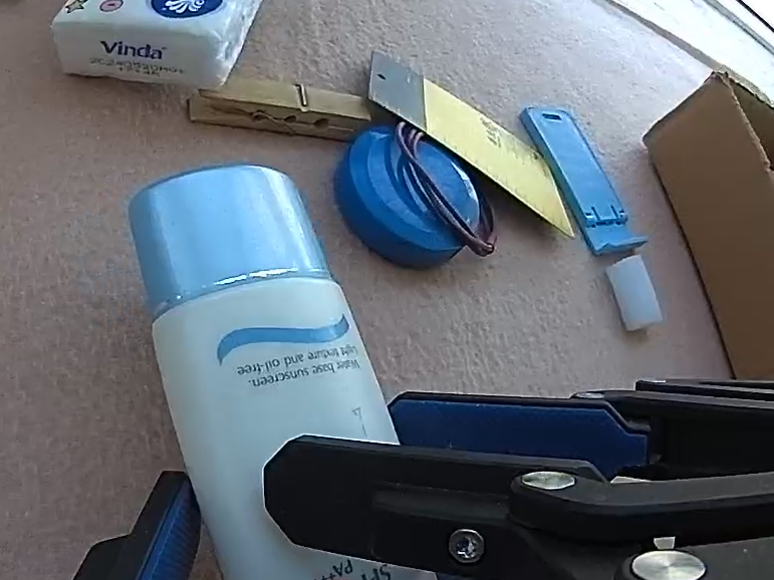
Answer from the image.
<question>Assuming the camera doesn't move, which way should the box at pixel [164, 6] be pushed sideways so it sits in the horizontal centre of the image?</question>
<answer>right</answer>
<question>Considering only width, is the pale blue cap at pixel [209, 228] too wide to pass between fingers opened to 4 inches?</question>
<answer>no</answer>
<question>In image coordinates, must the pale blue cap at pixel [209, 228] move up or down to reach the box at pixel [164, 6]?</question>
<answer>up</answer>
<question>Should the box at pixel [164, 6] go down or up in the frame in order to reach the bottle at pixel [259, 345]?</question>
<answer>down</answer>
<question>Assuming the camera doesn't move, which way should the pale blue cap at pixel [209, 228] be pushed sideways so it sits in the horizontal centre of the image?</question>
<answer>right</answer>
